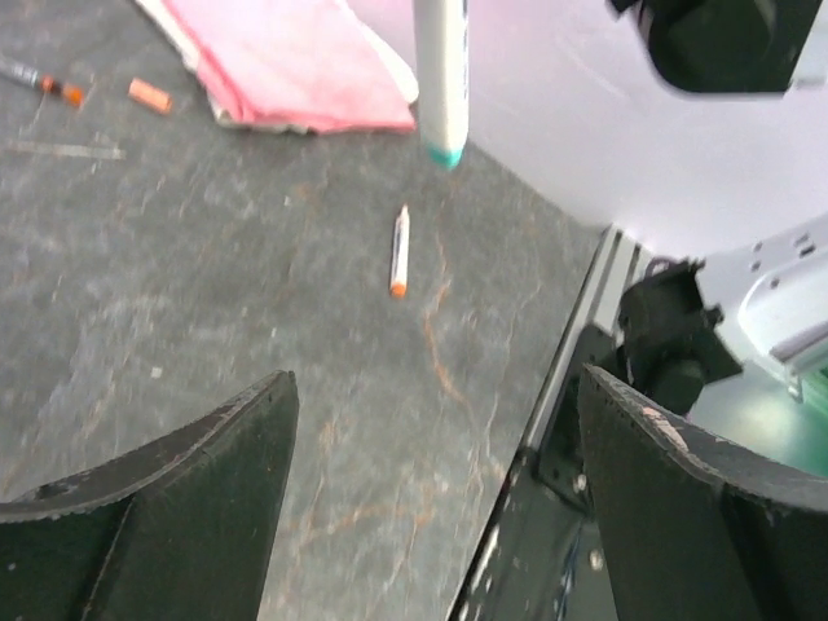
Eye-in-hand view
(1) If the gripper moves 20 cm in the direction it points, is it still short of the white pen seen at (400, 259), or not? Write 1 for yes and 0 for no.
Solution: 1
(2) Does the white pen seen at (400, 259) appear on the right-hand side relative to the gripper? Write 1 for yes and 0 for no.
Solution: 0
